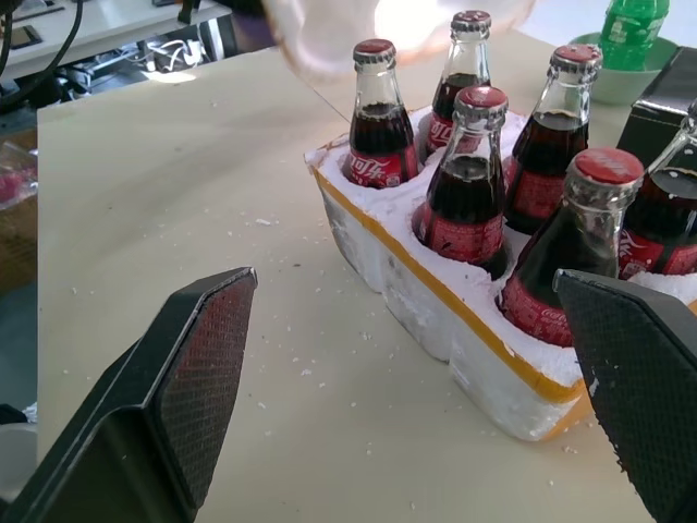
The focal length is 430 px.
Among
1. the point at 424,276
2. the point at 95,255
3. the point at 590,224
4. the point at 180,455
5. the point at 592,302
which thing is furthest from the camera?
the point at 95,255

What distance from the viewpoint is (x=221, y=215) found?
1.574 ft

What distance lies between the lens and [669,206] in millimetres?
210

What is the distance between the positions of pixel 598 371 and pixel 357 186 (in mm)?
234

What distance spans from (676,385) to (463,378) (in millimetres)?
219

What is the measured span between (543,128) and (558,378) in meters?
0.155

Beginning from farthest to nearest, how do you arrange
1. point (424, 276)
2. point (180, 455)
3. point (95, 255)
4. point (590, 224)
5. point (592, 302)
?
point (95, 255)
point (424, 276)
point (590, 224)
point (592, 302)
point (180, 455)

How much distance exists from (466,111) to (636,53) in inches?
20.26

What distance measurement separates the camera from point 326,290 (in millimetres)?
382

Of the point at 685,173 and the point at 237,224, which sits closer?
the point at 685,173

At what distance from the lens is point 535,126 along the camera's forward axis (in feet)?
0.874

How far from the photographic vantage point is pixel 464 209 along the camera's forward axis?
0.244 meters

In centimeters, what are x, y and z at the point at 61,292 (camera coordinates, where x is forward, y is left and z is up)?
(41.9, 27.7, -3.1)

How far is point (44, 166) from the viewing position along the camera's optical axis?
595mm

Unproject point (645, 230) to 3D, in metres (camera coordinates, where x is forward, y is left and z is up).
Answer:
(0.221, -0.158, 0.016)

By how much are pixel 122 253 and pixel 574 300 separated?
45.5 cm

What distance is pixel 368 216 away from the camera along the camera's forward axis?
0.280 meters

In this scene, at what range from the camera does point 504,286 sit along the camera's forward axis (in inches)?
9.23

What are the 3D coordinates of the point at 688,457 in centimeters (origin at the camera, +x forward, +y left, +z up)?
(6.1, -5.0, -2.8)

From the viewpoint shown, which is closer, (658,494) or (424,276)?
(658,494)

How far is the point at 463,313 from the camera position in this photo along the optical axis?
231 millimetres

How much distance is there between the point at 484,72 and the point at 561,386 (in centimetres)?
23.8

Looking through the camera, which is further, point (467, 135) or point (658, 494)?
point (467, 135)
